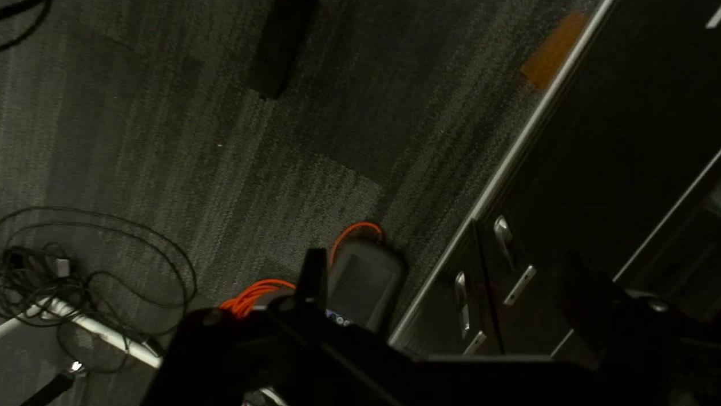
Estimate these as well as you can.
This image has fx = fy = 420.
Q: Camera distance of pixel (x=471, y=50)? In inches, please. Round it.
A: 32 inches
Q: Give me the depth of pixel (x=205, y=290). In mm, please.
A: 1088 millimeters
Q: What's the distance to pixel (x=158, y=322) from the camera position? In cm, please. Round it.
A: 114 centimeters
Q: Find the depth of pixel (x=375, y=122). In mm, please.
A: 879 millimeters
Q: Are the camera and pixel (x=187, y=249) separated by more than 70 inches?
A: no
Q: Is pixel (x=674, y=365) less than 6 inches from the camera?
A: yes
